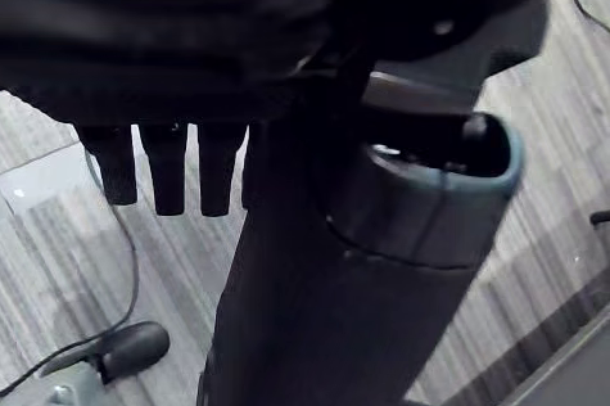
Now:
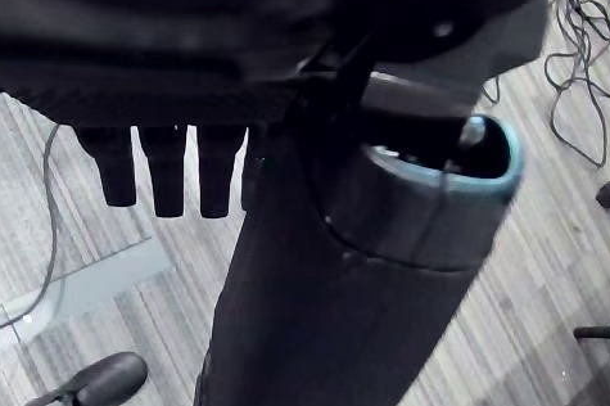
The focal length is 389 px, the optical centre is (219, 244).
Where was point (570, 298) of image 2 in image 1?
[589, 184]
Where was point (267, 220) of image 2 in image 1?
on the gripper
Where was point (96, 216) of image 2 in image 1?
hidden
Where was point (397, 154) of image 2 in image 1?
on the gripper
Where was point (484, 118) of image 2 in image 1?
on the gripper
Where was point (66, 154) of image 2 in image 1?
hidden
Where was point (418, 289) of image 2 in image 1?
on the gripper
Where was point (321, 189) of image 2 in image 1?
on the gripper
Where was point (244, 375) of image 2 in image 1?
on the gripper
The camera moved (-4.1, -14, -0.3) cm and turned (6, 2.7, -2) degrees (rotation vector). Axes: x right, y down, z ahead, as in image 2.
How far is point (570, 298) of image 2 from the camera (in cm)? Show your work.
Same point in image 1: (589, 184)
Lens distortion: small
Without the rotation = (589, 184) rotated by (-6, -2.7, 2) degrees = (554, 239)
Disparity in y = 239 − 298 = -59 px
Pixels from centre = 239 − 244 = -5 px
Depth = (focal length × move down − pixels from centre × move ahead) ÷ disparity = (389 × (-14) − (-5) × (-0.3)) ÷ (-59) = (-5446 − 1.5) ÷ (-59) = -5447.5 ÷ (-59) = 92.3 cm
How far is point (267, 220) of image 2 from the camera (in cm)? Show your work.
Same point in image 1: it moves with the camera, so can't triangulate
Estimated depth ≈ 7.1 cm
